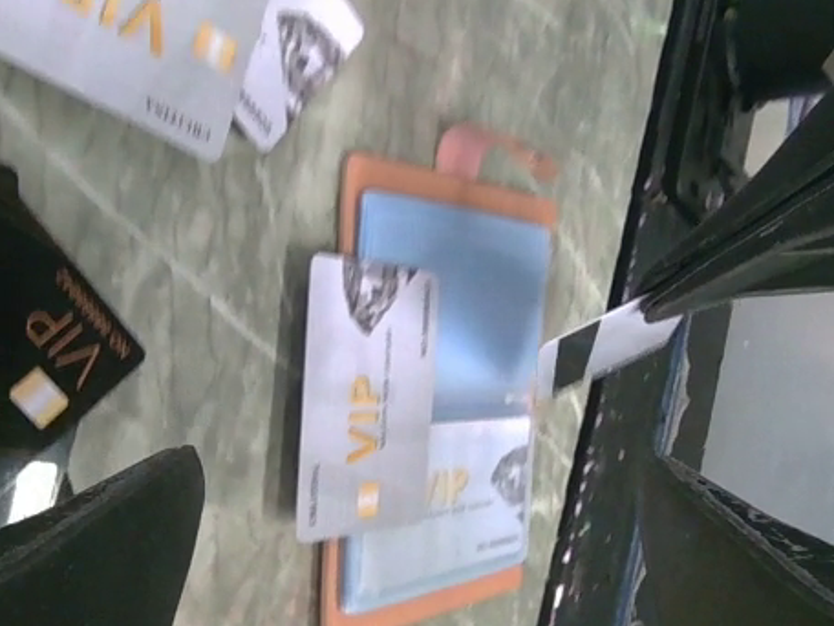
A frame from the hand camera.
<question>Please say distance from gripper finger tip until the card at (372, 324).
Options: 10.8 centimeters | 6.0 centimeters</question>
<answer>10.8 centimeters</answer>
